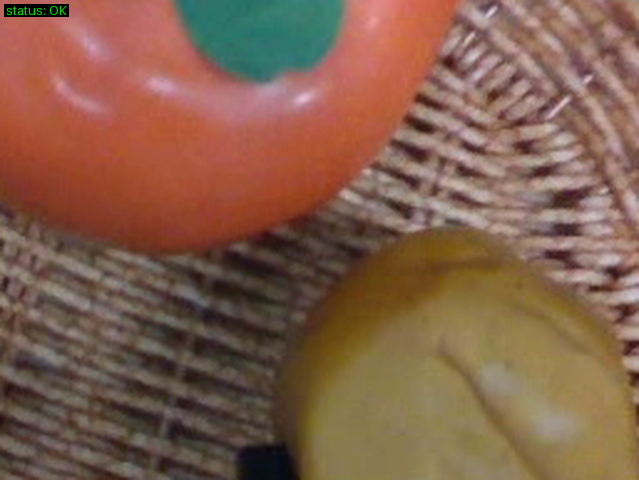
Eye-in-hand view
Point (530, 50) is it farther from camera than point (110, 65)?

yes

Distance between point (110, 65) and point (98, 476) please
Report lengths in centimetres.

8.0

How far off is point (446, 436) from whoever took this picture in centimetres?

17.1

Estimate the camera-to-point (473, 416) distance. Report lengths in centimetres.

17.2

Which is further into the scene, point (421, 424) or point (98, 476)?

point (98, 476)

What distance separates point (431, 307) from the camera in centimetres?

17.9

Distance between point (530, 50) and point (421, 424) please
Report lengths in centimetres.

10.2

